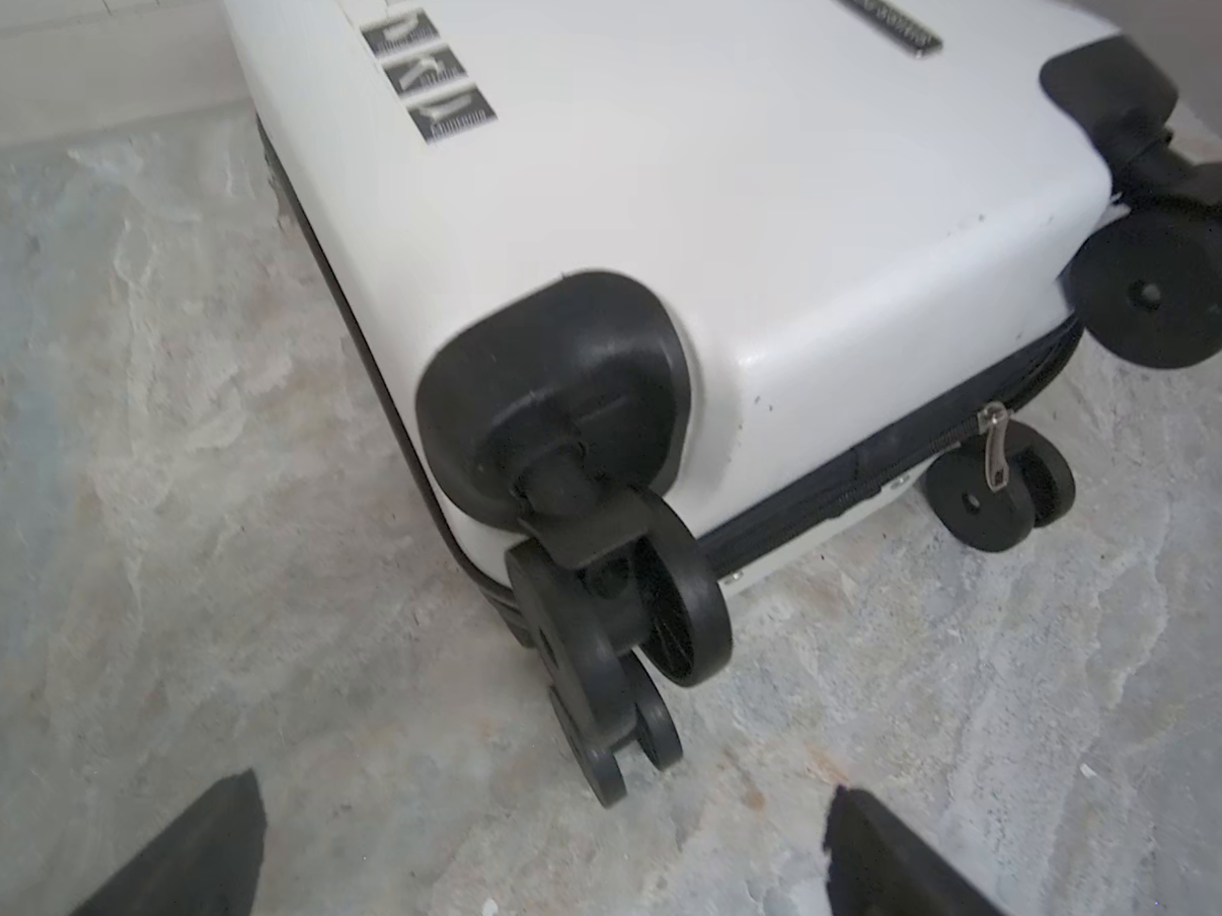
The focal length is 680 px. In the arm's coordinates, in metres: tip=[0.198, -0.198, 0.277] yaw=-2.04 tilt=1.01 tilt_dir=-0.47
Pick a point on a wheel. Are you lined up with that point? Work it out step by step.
Wheel: at (1156, 275)
Spot straight below the gripper: (531, 848)
Error right in the picture ≈ 0.222 m
Error up in the picture ≈ 0.161 m
Picture right, in the arm's axes = (cos(yaw), sin(yaw)) = (cos(-2.04), sin(-2.04)) = (-0.452, -0.892)
Picture up, in the arm's axes = (-sin(yaw), cos(yaw)) = (0.892, -0.452)
Move = error right × picture right + error up × picture up = 0.222 × (-0.452, -0.892) + 0.161 × (0.892, -0.452) = (0.043, -0.271) m
Goal = tip + move = (0.198, -0.198) + (0.043, -0.271) = (0.241, -0.469) m
Distance to move = √(0.043² + (-0.271)²) = 0.274 m
Lined up (within 0.02 m)? 0.274 ≥ 0.02, so no
